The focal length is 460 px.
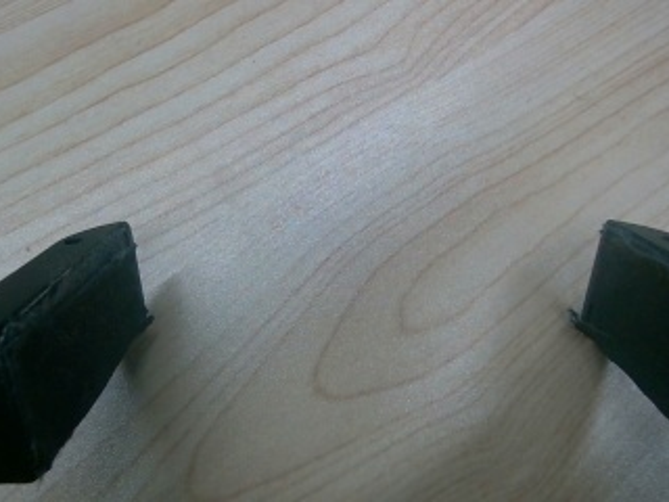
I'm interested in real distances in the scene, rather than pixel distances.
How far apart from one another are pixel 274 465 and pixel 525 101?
0.106 metres

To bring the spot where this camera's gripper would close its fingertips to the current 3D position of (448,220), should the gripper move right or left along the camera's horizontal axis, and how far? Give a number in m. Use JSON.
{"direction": "right", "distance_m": 0.018}

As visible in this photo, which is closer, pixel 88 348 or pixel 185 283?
pixel 88 348

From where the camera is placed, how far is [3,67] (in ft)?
0.397

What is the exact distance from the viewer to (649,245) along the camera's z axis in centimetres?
7.0

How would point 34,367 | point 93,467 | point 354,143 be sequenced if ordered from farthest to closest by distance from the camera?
point 354,143 → point 93,467 → point 34,367

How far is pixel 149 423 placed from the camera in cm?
8.9

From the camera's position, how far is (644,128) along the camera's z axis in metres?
0.116

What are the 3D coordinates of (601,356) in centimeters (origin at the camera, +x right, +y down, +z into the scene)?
(5.6, 2.2, 9.5)

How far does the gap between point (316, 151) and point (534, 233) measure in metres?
0.055

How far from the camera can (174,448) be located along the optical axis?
8.7 cm

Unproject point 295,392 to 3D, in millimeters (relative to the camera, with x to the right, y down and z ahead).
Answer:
(-8, 29, 92)

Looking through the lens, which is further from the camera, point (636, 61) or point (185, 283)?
point (636, 61)

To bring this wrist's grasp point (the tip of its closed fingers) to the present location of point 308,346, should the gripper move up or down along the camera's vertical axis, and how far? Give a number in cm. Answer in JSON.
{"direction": "down", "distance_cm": 1.8}

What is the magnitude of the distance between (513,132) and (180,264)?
8.7 cm

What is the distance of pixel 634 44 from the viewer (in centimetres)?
12.6

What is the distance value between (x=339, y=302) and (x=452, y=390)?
2.9cm

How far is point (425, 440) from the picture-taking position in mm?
88

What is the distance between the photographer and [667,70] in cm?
12.3

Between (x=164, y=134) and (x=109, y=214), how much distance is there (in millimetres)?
24

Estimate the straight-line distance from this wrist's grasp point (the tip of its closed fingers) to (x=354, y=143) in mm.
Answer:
29

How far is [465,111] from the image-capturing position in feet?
0.385

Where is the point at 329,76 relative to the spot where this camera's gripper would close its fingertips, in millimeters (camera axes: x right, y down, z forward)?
(-10, -49, 9)

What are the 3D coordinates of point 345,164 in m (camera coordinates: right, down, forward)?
(0.003, -0.021, 0.111)

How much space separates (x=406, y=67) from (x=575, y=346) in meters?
0.081

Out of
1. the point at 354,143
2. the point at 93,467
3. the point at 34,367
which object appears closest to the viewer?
the point at 34,367
